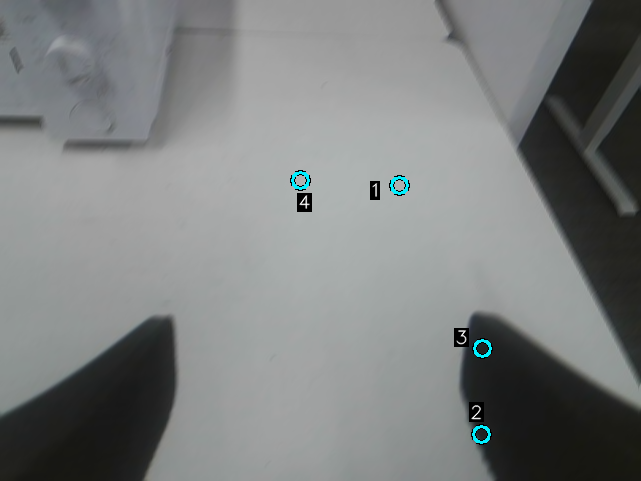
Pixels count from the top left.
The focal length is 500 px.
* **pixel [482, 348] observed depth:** 10.9 cm
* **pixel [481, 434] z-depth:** 11.1 cm
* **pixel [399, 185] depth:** 52.1 cm
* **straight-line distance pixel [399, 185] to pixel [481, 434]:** 42.1 cm
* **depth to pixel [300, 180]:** 51.4 cm
